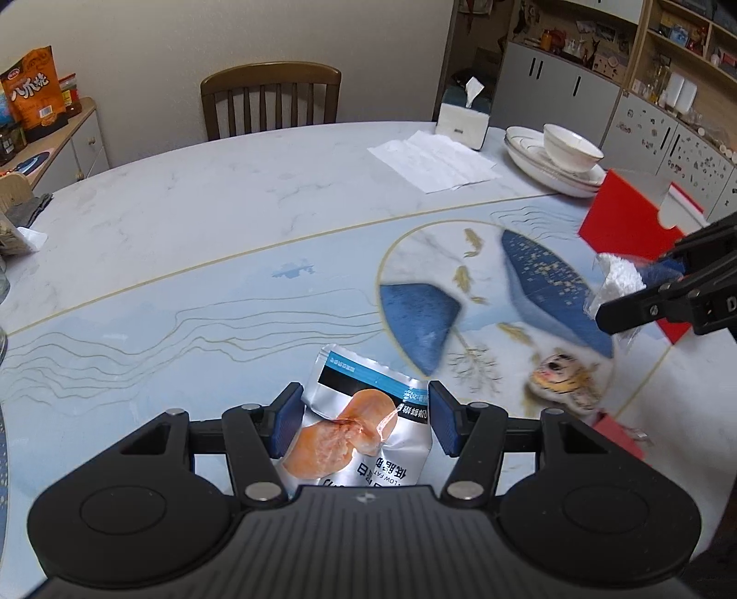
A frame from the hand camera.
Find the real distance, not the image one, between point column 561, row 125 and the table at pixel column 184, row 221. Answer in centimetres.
243.5 cm
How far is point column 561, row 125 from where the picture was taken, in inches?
72.2 in
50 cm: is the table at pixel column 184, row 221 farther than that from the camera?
no
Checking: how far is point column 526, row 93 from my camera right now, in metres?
1.968 m
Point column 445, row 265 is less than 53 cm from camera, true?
yes
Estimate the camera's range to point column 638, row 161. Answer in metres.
1.424 m
